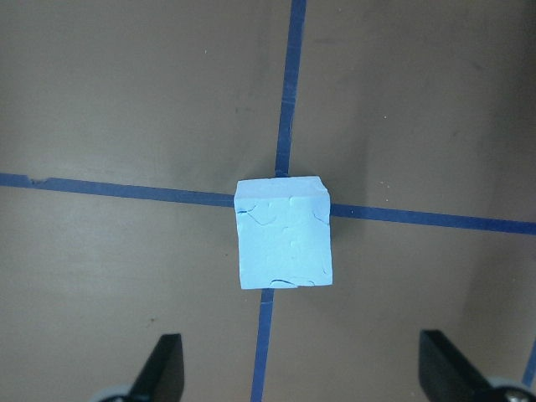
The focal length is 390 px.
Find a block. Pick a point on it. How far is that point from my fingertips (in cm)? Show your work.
Where the fingertips would meet: at (298, 341), depth: about 16.0 cm
Block: at (281, 213), depth: about 23.8 cm
Forward = object depth - fingertip depth = 23.8 - 16.0 = 7.8 cm
Right of the fingertips: about -0.4 cm
Down from the fingertips: about -5.0 cm
Straight-line distance = sqrt(forward^2 + right^2 + down^2) = sqrt(7.8^2 + (-0.4)^2 + (-5.0)^2) = 9.3 cm
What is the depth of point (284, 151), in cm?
28.7
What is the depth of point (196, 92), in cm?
27.6
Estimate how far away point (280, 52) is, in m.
0.270
